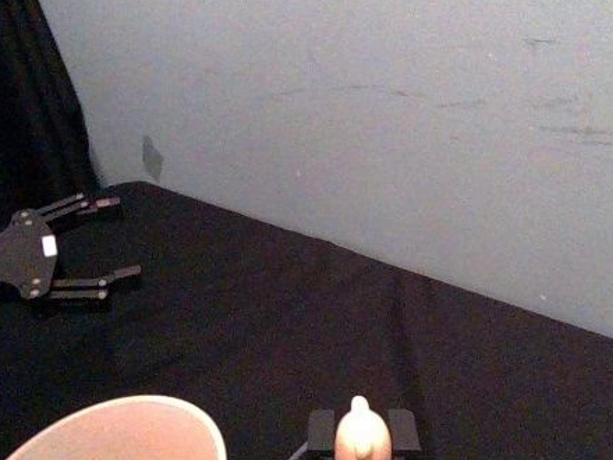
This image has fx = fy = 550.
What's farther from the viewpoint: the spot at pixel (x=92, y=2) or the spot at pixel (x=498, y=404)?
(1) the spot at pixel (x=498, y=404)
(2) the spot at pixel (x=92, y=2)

2

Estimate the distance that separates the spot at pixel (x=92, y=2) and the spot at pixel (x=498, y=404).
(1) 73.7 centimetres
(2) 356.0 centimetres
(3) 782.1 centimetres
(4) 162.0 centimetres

1

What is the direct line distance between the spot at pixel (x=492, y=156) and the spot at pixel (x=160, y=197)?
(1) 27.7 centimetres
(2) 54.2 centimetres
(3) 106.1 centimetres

2

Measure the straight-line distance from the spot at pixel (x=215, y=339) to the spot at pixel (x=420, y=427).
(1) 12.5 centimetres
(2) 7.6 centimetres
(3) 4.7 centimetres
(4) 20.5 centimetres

4

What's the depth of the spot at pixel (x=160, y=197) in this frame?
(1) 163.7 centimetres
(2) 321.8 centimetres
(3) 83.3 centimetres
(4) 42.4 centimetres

3

